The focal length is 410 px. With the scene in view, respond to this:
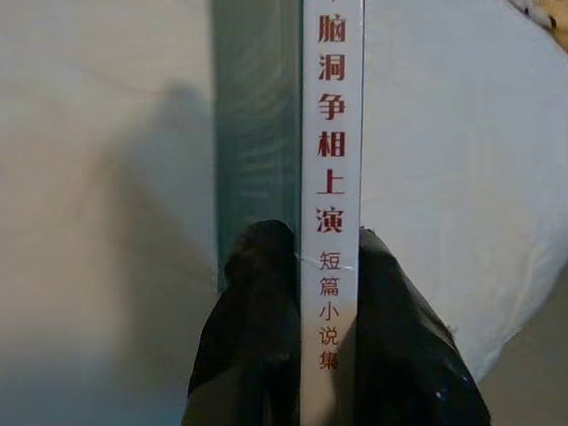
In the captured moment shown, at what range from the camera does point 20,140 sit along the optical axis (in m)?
0.188

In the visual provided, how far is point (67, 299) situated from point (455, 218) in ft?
0.933

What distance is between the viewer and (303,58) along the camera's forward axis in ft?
0.216

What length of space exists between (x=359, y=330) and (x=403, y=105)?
0.328 meters

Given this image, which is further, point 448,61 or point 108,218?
point 448,61

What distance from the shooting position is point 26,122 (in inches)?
7.61

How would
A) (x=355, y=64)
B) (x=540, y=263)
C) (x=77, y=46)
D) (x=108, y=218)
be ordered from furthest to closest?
(x=540, y=263) → (x=77, y=46) → (x=108, y=218) → (x=355, y=64)

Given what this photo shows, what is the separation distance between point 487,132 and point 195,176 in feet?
1.059

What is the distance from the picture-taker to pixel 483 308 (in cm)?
32.3

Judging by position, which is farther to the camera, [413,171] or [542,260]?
[542,260]

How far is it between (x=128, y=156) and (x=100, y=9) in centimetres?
10.6

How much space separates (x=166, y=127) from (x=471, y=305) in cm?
25.7

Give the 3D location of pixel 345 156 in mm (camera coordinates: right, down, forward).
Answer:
(10, -9, 67)

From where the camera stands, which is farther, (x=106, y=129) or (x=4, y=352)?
(x=106, y=129)

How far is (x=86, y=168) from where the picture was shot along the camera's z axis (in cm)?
19.8

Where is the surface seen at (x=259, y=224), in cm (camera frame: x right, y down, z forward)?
(-0.5, 0.2, 8.6)

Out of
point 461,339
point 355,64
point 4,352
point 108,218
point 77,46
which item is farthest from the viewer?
point 461,339

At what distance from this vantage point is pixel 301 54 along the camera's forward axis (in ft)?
0.217

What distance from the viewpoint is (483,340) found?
319 mm

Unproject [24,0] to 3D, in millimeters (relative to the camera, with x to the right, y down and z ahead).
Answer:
(-145, -119, 223)

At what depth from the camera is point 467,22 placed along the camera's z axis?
492 mm

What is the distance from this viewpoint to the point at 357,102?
6.7cm
